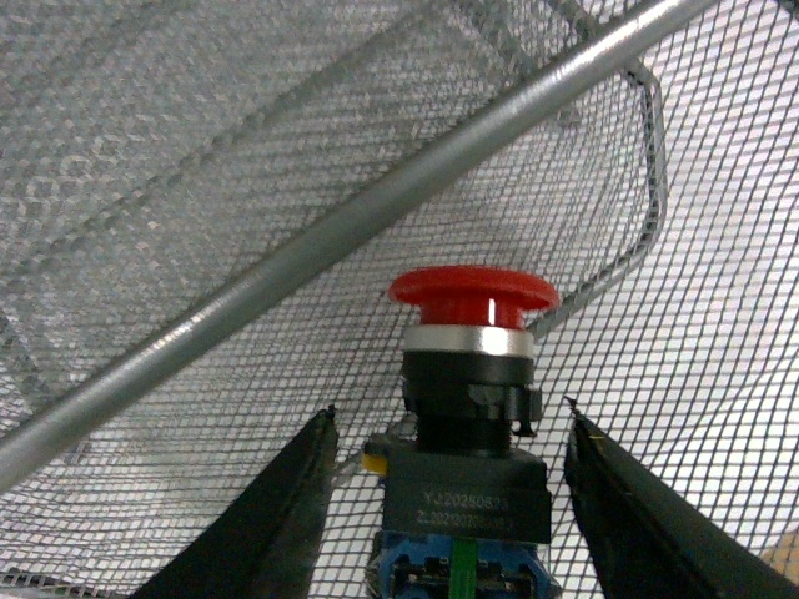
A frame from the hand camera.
In end-effector terms, how much left/right and up/down until the tool tip points at the button at 473,293? (in inches) Reply in plain English.
Answer:
To line the gripper up with the button at 473,293, it should move 0.2 inches right and 1.0 inches up.
